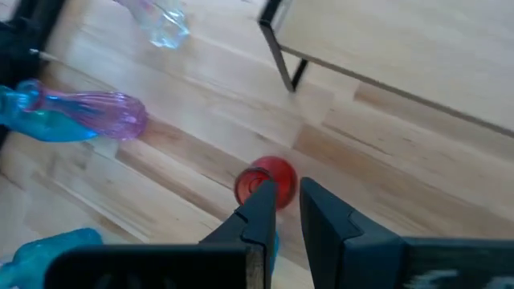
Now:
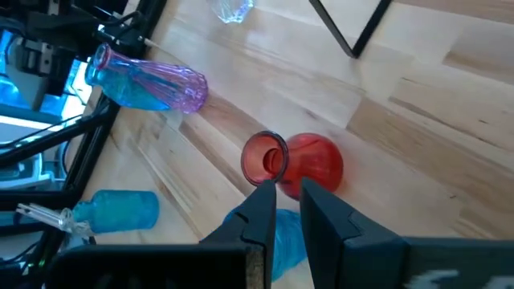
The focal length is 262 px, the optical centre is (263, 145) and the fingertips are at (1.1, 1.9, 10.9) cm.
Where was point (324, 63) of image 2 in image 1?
[266, 94]
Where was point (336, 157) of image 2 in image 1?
[293, 174]
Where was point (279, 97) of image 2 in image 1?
[228, 122]
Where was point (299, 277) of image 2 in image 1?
[283, 279]
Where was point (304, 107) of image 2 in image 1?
[255, 131]
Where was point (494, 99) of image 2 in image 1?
[386, 125]
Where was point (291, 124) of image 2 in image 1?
[245, 146]
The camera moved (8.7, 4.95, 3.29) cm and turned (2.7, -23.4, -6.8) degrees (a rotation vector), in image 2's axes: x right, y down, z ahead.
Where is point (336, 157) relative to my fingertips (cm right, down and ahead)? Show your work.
Same point in image 1: (293, 174)
Lens distortion: small
With the camera's turn undone = (293, 174) rotated by (-2.7, 23.4, 6.8) degrees = (409, 203)
Disparity in x = 409 − 336 = 73 px
Pixels from centre = 409 − 263 = 146 px
Depth = (focal length × move right − pixels from centre × move ahead) / disparity = (262 × 8.7 − 146 × 3.29) / 73 = (2279.4 − 480.34) / 73 = 1799.06 / 73 = 24.6 cm
Right of the camera = (x − centre x) × depth / focal length = (336 − 263) × 24.6 / 262 = 6.9 cm
Down from the camera = (y − centre y) × depth / focal length = (157 − 145) × 24.6 / 262 = 1.1 cm
From the fingertips = (right, down, depth) − fingertips = (6.9, 1.1, 24.6) − (1.1, 1.9, 10.9) = (5.8, -0.8, 13.7) cm
Would the fingertips close on that exact spot? no
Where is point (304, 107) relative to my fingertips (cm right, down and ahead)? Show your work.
Same point in image 1: (255, 131)
Lens distortion: small
With the camera's turn undone = (255, 131) rotated by (-2.7, 23.4, 6.8) degrees = (368, 149)
Disparity in x = 368 − 304 = 64 px
Pixels from centre = 368 − 263 = 105 px
Depth = (focal length × move right − pixels from centre × move ahead) / disparity = (262 × 8.7 − 105 × 3.29) / 64 = (2279.4 − 345.45) / 64 = 1933.95 / 64 = 30.2 cm
Right of the camera = (x − centre x) × depth / focal length = (304 − 263) × 30.2 / 262 = 4.7 cm
Down from the camera = (y − centre y) × depth / focal length = (107 − 145) × 30.2 / 262 = -4.4 cm
From the fingertips = (right, down, depth) − fingertips = (4.7, -4.4, 30.2) − (1.1, 1.9, 10.9) = (3.6, -6.3, 19.3) cm
Would the fingertips close on that exact spot? no
